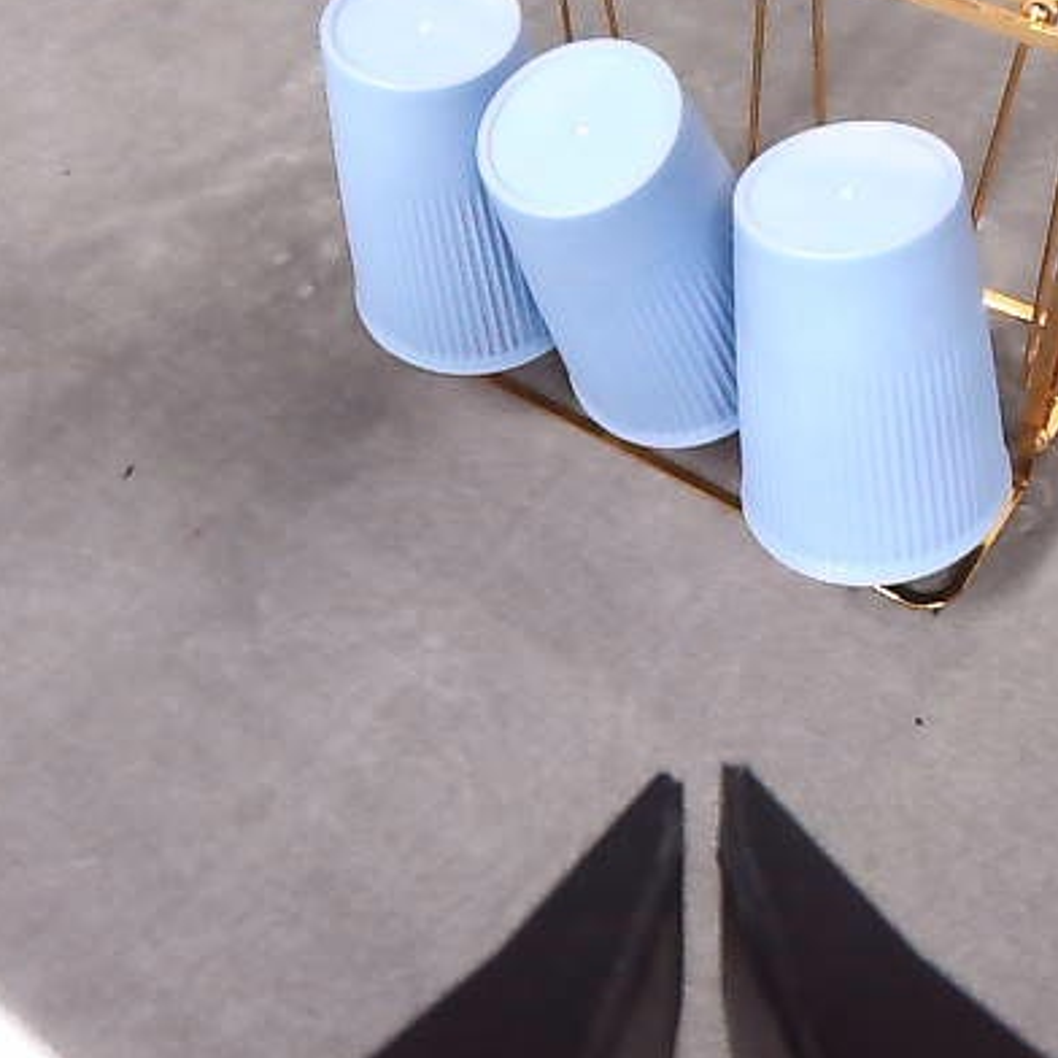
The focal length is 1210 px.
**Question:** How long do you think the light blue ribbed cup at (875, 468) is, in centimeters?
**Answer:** 12.3 cm

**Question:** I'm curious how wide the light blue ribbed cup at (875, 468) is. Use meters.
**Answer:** 0.064 m

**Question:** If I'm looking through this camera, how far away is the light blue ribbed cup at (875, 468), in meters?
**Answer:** 0.317 m

